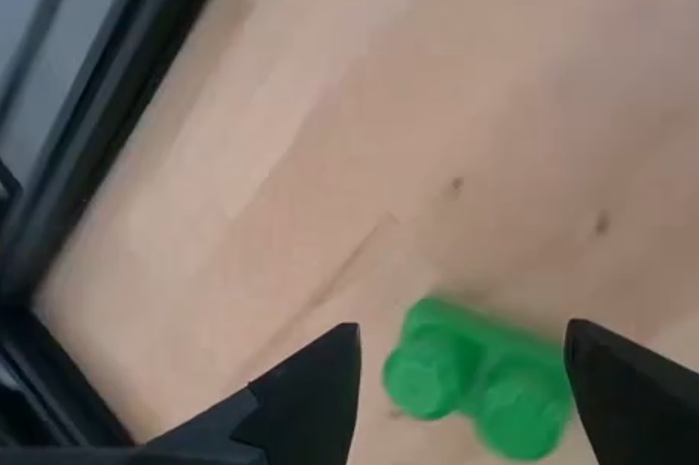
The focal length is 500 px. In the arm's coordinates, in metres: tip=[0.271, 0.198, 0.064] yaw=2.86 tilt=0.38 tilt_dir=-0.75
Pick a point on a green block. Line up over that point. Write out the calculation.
Green block: pixel (470, 365)
Where the gripper would land: (514, 281)
Gap right in the picture ~ -0.010 m
Gap up in the picture ~ -0.024 m
Picture right, in the arm's axes = (cos(yaw), sin(yaw)) = (cos(2.86), sin(2.86)) = (-0.961, 0.278)
Picture up, in the arm's axes = (-sin(yaw), cos(yaw)) = (-0.278, -0.961)
Move = gap right * picture right + gap up * picture up = -0.010 * (-0.961, 0.278) + (-0.024) * (-0.278, -0.961) = (0.016, 0.020) m
Goal = tip + move = (0.271, 0.198) + (0.016, 0.020) = (0.287, 0.218) m
Distance to move = sqrt(0.016**2 + 0.020**2) = 0.026 m
Lined up already (within 0.02 m)? 0.026 >= 0.02, so no
